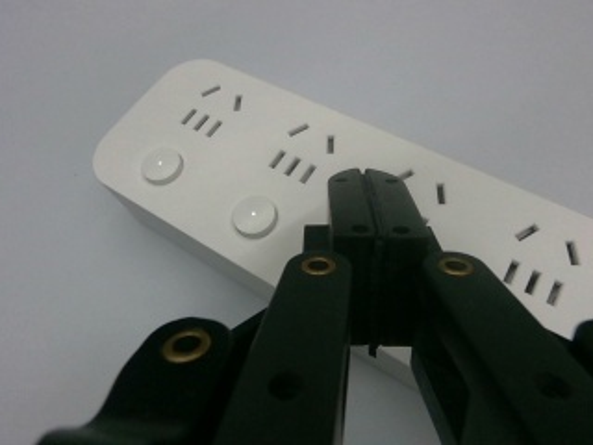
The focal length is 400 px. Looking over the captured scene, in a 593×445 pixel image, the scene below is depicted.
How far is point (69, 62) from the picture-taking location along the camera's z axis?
0.238 metres

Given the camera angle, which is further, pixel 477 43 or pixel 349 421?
pixel 477 43

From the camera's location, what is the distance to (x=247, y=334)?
2.81 inches

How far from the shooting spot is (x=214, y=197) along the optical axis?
0.141m

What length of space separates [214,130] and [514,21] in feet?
0.547

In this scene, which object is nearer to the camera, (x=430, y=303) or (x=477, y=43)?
(x=430, y=303)

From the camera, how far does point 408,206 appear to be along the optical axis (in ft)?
0.304

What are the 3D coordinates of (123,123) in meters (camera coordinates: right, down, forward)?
(-0.067, -0.039, 0.163)

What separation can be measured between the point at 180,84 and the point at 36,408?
0.433 ft

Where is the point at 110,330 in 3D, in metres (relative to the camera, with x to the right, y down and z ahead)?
(-0.071, 0.042, 0.160)

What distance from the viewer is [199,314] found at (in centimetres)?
15.7

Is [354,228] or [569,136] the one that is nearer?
[354,228]

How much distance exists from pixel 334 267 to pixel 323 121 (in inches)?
3.35

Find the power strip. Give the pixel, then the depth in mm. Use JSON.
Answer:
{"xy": [458, 230], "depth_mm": 121}

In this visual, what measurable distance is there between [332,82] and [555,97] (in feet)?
0.343

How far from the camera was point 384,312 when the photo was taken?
0.278 ft

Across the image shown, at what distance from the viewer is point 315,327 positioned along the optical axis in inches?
2.43

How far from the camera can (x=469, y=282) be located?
0.231ft
